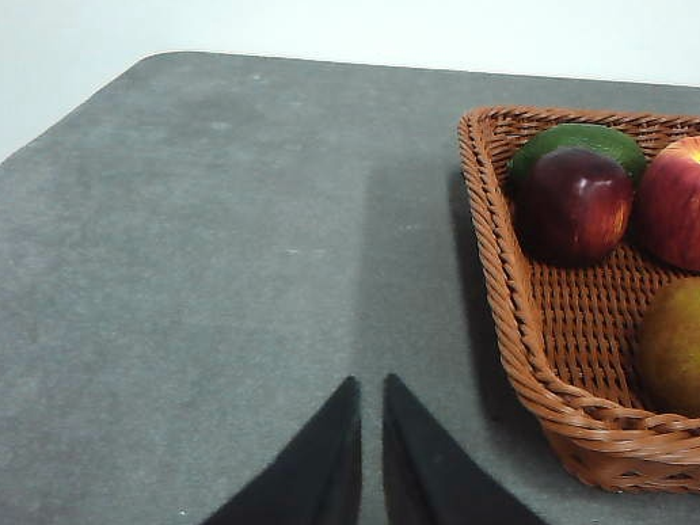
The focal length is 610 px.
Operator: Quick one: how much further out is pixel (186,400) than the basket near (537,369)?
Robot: Pixel (186,400) is 2.6 inches farther back.
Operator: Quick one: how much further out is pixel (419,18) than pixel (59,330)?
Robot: Pixel (419,18) is 14.1 inches farther back.
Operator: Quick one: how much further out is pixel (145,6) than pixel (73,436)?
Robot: Pixel (145,6) is 16.5 inches farther back.
